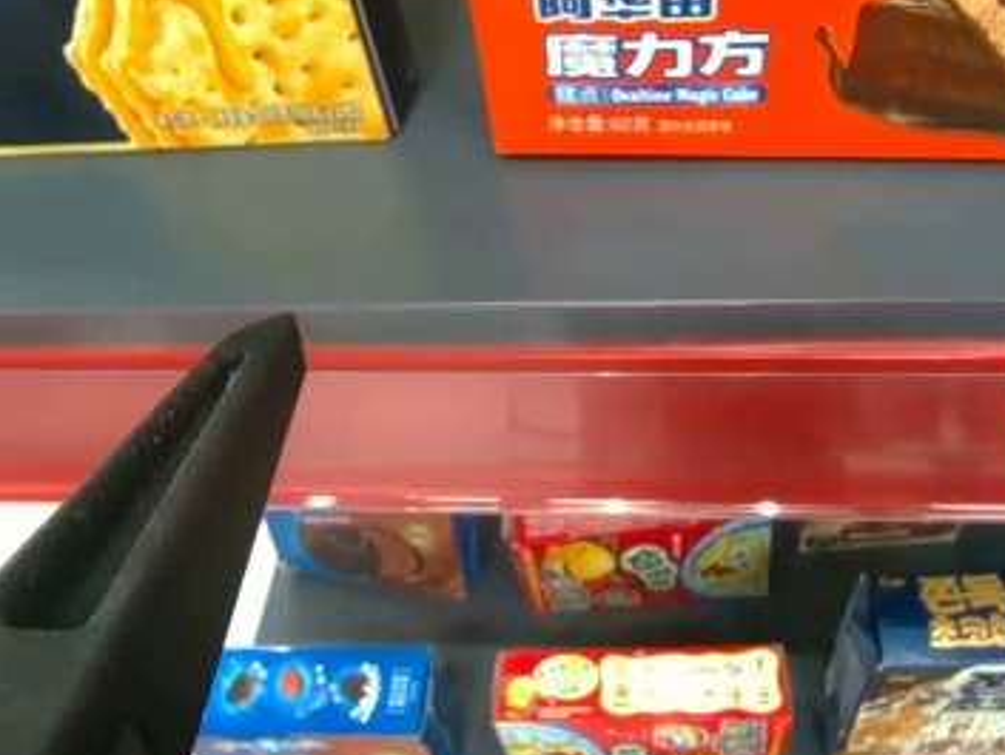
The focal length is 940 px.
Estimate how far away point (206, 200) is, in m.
0.228
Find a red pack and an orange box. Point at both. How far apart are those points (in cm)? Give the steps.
Red pack: pixel (639, 713), depth ≈ 46.6 cm
Orange box: pixel (958, 24), depth ≈ 20.3 cm
Offset across the image ≈ 24.0 cm
Depth offset = 46.6 - 20.3 = 26.3 cm
Distance = √(offset across the image² + depth offset²) = √(24.0² + 26.3²) = 35.6 cm
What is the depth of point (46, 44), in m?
0.213
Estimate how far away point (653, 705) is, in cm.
46.7
